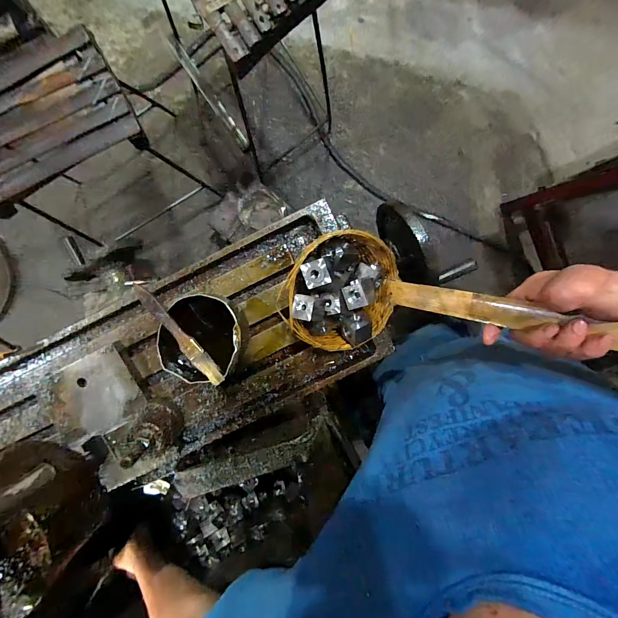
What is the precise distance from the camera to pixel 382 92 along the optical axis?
3.927ft

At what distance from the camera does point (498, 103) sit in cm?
125.3

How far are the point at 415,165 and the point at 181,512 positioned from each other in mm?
1350

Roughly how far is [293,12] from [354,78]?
73.7 cm

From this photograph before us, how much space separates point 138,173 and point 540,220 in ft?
5.246

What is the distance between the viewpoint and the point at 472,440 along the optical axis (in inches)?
10.98

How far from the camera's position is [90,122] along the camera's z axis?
0.652m

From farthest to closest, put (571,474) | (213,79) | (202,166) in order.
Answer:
(202,166), (213,79), (571,474)

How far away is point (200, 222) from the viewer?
1270 millimetres

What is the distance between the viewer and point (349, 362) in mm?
467

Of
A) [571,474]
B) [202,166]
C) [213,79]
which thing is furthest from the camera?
[202,166]

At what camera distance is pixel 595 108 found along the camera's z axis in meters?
1.292

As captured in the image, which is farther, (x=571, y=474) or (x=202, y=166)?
(x=202, y=166)

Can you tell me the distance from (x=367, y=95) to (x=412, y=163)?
0.312m

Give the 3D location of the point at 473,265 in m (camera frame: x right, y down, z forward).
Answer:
(0.263, -0.069, 0.503)

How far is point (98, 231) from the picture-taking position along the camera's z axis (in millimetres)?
1277

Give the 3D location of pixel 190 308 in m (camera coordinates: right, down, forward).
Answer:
(-0.173, -0.001, 0.450)

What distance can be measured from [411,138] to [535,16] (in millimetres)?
653

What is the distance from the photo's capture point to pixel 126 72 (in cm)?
120.8

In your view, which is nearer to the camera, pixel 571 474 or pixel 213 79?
pixel 571 474

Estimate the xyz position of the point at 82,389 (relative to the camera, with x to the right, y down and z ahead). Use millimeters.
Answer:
(-310, 111, 419)

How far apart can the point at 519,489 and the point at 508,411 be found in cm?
8.7
